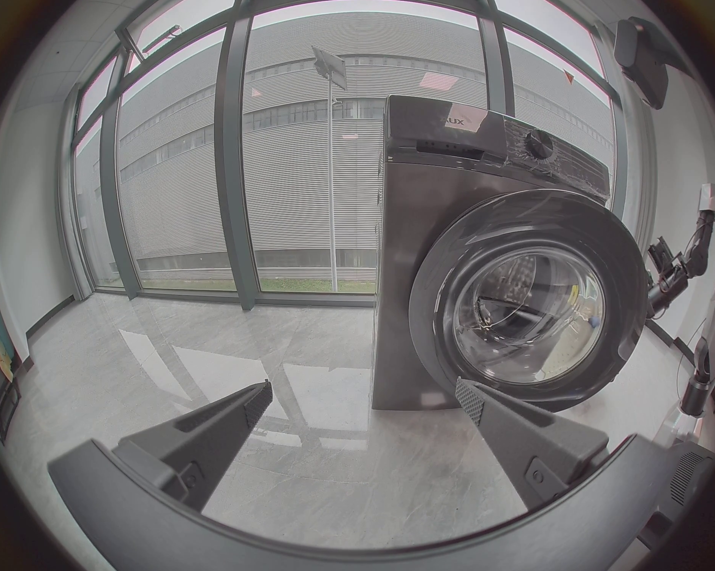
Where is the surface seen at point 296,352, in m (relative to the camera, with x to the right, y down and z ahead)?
(-0.286, 0.311, 0.873)

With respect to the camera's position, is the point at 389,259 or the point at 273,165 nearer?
the point at 389,259

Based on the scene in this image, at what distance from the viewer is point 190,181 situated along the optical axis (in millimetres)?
952

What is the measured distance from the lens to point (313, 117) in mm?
828

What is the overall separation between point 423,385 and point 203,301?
5.121 ft

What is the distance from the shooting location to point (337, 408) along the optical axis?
0.622m

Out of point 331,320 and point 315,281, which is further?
point 315,281

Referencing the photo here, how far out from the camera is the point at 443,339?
0.409m

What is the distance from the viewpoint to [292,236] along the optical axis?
1.127m

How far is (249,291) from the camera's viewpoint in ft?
3.859

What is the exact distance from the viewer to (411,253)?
36.1 cm

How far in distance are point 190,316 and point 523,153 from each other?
1708mm

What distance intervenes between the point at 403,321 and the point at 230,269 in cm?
126.0

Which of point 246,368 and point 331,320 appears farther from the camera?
point 331,320

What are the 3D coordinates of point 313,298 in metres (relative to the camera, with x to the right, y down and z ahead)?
(-0.277, 0.084, 1.233)

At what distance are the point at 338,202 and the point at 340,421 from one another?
101.4 centimetres

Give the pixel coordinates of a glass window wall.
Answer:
(186, 183)

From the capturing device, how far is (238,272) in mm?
1076
